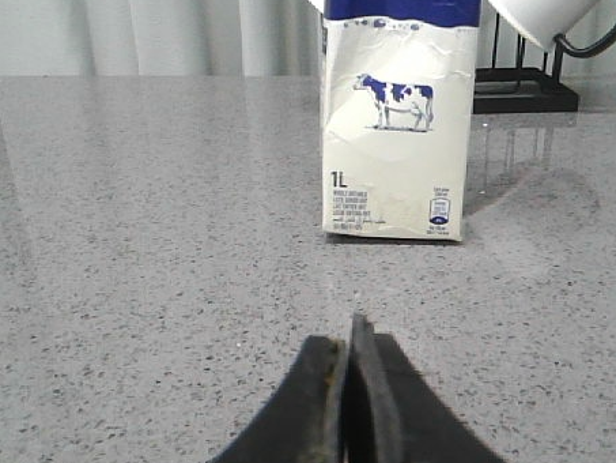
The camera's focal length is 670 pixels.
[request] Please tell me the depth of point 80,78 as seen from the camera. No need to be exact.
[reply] ~74 cm
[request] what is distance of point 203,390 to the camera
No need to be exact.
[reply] ~25 cm
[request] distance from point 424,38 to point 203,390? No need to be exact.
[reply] ~18 cm
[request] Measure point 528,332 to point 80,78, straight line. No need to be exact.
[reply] ~61 cm
